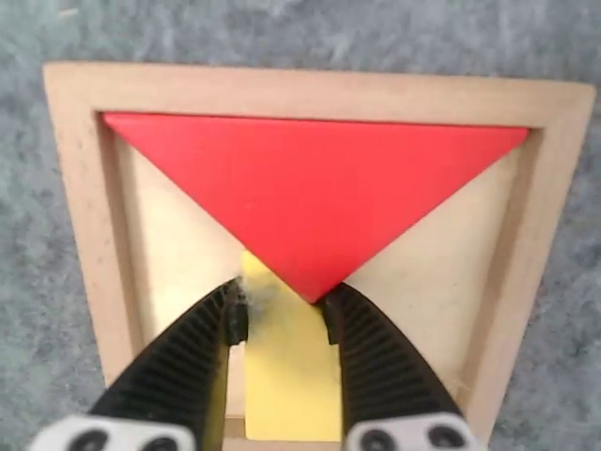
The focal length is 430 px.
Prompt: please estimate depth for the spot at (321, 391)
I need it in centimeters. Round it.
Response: 13 centimeters

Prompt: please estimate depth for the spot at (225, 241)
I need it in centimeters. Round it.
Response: 12 centimeters

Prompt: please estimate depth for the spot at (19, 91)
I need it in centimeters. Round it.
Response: 10 centimeters

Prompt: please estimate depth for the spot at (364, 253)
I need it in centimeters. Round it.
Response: 12 centimeters

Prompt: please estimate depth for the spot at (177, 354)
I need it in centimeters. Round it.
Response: 9 centimeters

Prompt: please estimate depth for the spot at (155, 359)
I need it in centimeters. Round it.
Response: 9 centimeters

